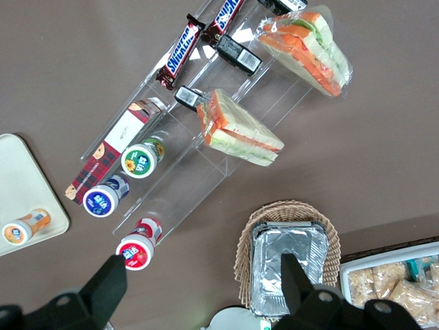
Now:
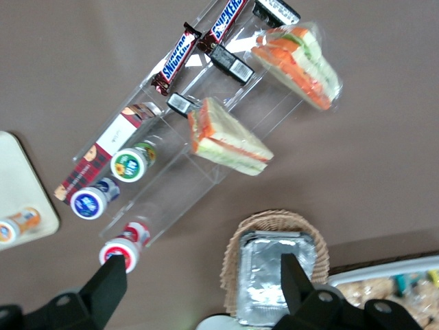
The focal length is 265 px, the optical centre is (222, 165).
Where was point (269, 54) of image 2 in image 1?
[278, 42]
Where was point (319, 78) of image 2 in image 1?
[330, 63]
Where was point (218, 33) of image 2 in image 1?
[222, 23]
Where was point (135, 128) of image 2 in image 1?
[143, 124]
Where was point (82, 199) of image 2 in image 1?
[94, 197]
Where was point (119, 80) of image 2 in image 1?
[123, 76]
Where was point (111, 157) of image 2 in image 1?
[120, 154]
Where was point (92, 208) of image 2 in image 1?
[104, 206]
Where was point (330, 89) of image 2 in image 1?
[341, 74]
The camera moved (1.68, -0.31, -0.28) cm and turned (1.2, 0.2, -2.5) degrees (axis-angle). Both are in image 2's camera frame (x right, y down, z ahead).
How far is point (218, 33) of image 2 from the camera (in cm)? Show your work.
In image 1: (222, 23)
Lens distortion: small
Corrected for the turn = (222, 23) rotated by (-1.2, -0.2, 2.5) degrees = (227, 30)
Parallax in x = 227 - 218 = 9 px, too small to triangulate
Estimated depth: about 49.1 cm
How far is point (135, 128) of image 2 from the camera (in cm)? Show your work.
In image 1: (143, 124)
Lens distortion: small
Corrected for the turn = (143, 124) rotated by (-1.2, -0.2, 2.5) degrees = (144, 126)
Parallax in x = 144 - 135 = 9 px, too small to triangulate
Estimated depth: about 48.1 cm
